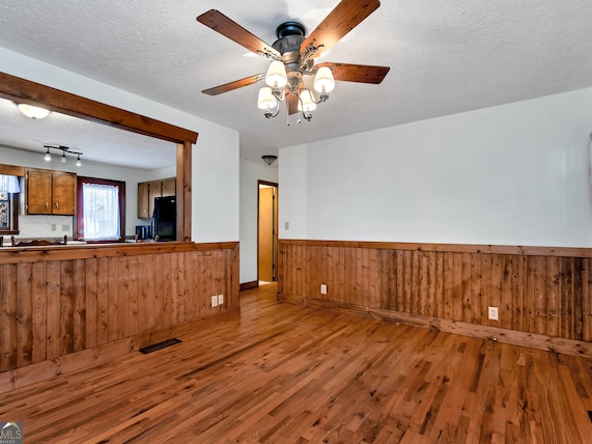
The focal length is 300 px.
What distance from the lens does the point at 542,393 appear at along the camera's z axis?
2.24m

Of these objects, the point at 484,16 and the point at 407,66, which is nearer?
the point at 484,16

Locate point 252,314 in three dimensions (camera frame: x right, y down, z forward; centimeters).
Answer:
(-61, 129, 411)

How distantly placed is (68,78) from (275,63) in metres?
1.96

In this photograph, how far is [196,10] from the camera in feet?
5.86

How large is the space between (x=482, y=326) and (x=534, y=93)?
8.10 ft

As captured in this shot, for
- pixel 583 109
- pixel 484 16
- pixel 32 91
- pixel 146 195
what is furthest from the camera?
pixel 146 195

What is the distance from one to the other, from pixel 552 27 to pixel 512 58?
14.9 inches

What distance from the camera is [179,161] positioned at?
136 inches

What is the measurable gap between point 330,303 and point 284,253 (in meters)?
1.12

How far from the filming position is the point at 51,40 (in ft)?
6.74

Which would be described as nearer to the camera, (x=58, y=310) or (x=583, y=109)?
(x=58, y=310)

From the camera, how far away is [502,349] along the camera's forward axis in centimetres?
305

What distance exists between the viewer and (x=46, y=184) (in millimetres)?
5136

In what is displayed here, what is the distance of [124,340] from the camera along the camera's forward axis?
2843 millimetres

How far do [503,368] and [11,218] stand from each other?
7130 mm

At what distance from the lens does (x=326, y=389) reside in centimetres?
225

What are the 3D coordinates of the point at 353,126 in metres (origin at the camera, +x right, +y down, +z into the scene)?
(0.74, -1.26, 3.93)

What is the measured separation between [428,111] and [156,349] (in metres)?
3.92

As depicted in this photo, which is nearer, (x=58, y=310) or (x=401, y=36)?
(x=401, y=36)

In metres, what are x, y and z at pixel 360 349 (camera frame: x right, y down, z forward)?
(0.64, 1.28, 3.01)

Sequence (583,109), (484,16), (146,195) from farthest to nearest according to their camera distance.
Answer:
(146,195)
(583,109)
(484,16)

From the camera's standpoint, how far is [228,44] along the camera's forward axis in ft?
6.90
